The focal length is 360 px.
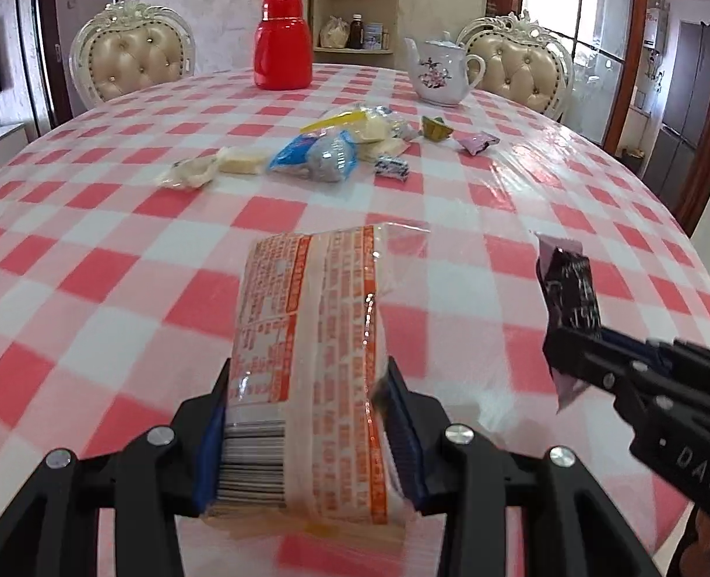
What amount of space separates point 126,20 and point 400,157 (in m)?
1.32

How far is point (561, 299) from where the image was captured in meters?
0.14

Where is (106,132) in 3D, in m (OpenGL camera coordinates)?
(-0.440, 0.285, -0.490)

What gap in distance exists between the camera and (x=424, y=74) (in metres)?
0.66

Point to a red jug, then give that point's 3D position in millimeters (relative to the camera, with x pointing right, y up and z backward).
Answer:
[283, 49], at (-140, 512, -635)

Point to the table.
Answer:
[80, 256]

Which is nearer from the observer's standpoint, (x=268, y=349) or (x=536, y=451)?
(x=268, y=349)

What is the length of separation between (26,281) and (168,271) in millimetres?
143

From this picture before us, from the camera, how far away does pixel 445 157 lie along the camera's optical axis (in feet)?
1.51

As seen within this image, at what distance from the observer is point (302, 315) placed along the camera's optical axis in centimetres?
9.7

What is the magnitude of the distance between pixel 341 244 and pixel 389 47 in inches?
65.10

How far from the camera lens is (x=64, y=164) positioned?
0.39m

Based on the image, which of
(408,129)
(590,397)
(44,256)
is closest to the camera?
(590,397)

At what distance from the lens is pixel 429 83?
660 mm

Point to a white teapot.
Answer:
[441, 70]

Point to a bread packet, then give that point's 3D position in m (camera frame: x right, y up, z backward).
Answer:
(313, 362), at (-0.010, -0.018, -0.088)

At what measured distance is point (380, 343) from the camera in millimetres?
94

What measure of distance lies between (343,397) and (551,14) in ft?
6.55

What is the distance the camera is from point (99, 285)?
0.725ft

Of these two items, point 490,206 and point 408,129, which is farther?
point 408,129

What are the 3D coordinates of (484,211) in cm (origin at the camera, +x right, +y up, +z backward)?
(13.8, 7.9, -35.6)
